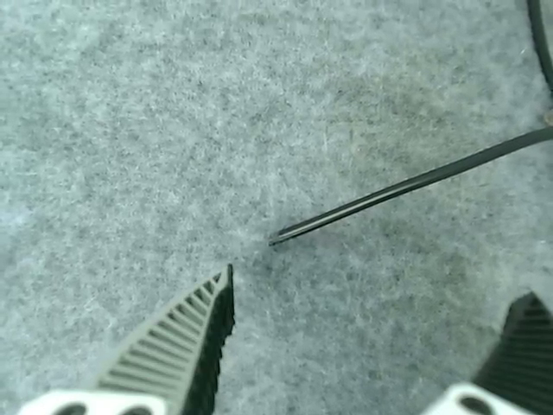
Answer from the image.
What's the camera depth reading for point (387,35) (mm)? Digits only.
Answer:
173
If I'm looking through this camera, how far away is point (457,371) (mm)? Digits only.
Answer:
160
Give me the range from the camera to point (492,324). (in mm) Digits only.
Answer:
163
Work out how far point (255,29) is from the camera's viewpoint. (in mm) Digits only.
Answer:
167
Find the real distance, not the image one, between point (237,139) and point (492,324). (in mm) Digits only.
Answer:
131
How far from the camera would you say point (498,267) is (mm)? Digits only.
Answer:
166
